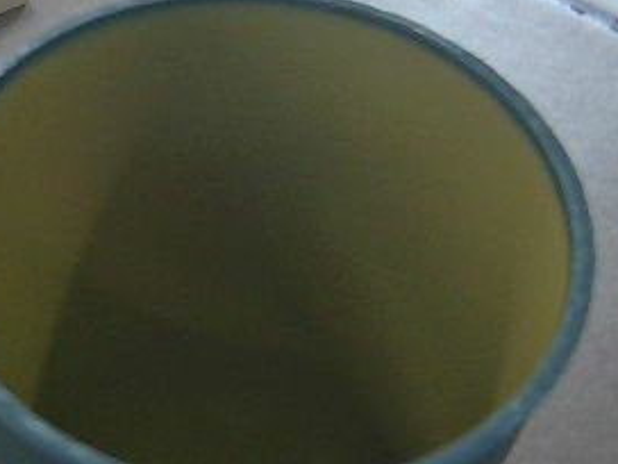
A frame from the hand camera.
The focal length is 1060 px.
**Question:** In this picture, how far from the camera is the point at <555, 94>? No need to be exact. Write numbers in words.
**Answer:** forty-four centimetres

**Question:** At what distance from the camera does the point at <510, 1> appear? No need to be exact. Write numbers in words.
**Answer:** fifty centimetres

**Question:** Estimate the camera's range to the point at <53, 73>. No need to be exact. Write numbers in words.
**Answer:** fourteen centimetres

